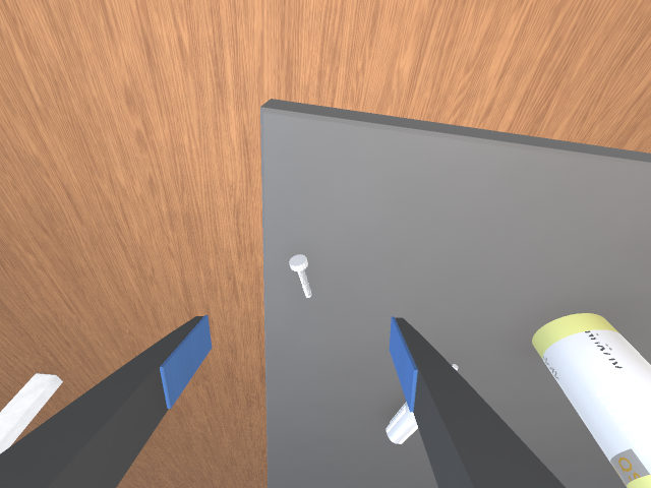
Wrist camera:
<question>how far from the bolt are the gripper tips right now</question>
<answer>5.2 cm</answer>
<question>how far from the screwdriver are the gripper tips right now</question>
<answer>24.7 cm</answer>
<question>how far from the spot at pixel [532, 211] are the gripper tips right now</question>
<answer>14.9 cm</answer>
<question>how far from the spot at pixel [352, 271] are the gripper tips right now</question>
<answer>7.1 cm</answer>
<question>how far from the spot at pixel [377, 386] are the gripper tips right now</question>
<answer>20.4 cm</answer>
